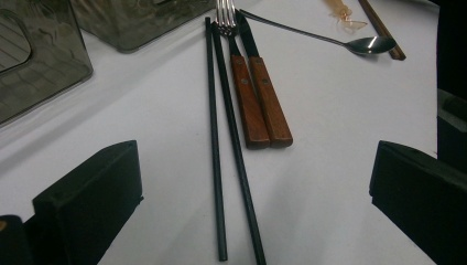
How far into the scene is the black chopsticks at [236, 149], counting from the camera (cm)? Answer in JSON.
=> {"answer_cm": 16}
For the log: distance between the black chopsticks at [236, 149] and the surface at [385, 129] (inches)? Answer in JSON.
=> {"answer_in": 5}
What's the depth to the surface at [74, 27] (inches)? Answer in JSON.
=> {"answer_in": 6}
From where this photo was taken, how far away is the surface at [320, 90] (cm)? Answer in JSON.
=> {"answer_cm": 22}
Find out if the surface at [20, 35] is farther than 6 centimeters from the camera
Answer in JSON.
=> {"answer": true}
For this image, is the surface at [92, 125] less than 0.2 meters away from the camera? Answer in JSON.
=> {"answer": true}
